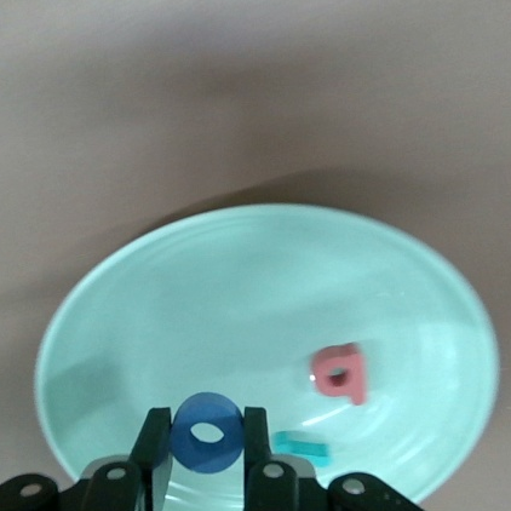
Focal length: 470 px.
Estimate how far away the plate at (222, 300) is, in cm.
19.1
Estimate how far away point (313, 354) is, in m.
0.212
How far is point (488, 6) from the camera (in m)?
0.156
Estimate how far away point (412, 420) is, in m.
0.225
